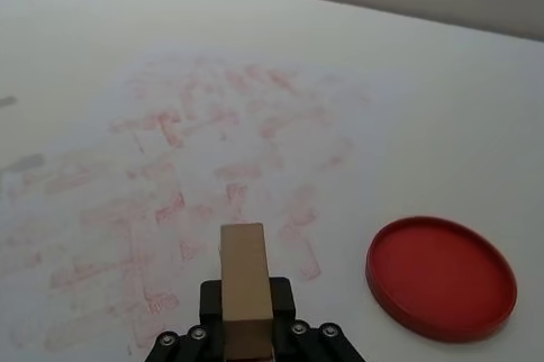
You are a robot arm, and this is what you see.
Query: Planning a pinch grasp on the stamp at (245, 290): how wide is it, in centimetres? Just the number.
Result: 1.8
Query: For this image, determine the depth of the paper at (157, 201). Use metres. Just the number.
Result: 0.240
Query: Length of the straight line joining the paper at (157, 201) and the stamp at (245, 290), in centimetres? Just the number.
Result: 9.9
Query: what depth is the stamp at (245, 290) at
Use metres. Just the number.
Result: 0.157
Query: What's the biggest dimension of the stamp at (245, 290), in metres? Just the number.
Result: 0.051
